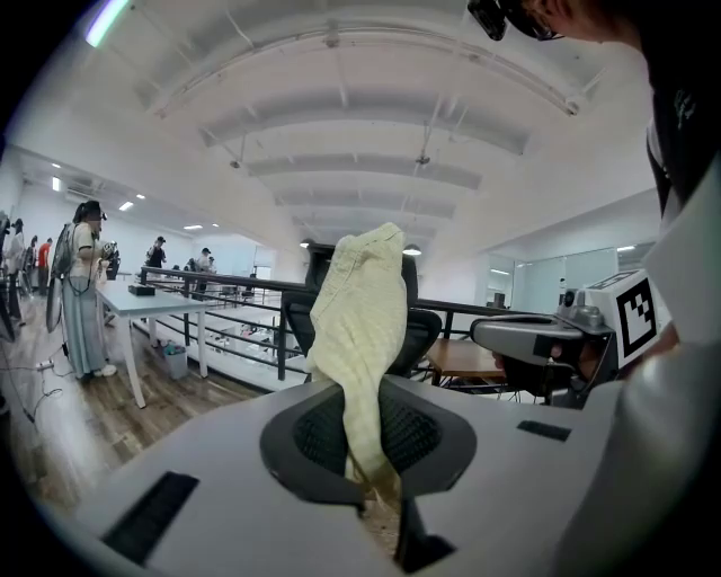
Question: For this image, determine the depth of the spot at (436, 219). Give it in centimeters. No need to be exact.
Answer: In camera coordinates, the spot at (436, 219) has a depth of 441 cm.

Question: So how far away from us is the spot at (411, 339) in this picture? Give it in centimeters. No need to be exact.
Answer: From where the picture was taken, the spot at (411, 339) is about 49 cm away.

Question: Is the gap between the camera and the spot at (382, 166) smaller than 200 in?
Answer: Yes.

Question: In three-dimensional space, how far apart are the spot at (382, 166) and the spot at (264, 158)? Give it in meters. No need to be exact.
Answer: From the spot at (382, 166) to the spot at (264, 158) it is 2.61 m.

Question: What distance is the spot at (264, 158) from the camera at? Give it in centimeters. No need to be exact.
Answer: The spot at (264, 158) lies at roughly 289 cm from the camera.

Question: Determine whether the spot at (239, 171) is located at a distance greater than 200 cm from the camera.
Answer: Yes.

